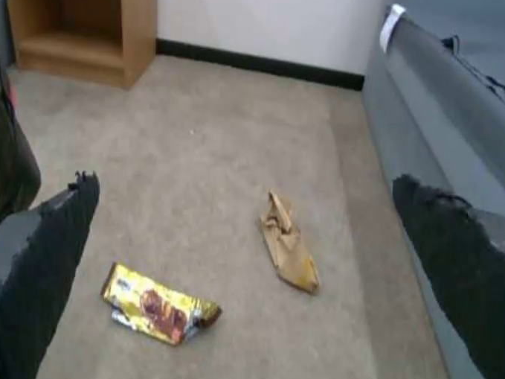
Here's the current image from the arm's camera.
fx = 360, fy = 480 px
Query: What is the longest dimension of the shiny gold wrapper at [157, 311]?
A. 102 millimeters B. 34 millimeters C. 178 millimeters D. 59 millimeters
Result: C
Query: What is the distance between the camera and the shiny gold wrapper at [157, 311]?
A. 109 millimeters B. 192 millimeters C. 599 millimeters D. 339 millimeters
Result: C
